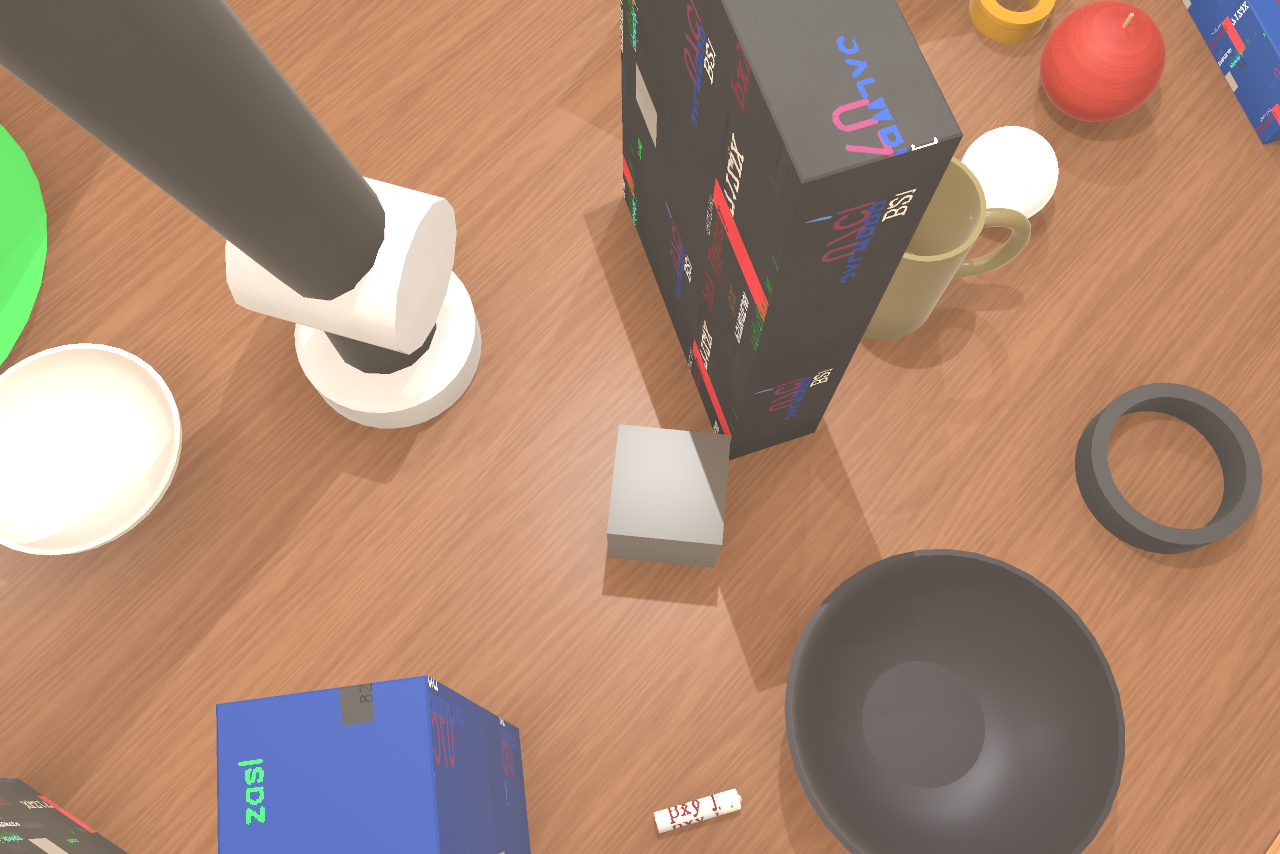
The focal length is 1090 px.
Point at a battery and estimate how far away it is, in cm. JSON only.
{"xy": [697, 810], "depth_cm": 55.4}
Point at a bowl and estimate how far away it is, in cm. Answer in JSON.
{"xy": [82, 447], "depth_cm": 62.0}
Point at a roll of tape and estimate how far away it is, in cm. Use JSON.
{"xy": [1208, 424], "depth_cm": 62.0}
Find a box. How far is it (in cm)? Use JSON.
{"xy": [776, 188], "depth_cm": 36.7}
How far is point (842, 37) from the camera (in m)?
0.36
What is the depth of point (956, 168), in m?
0.57
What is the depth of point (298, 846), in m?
0.30
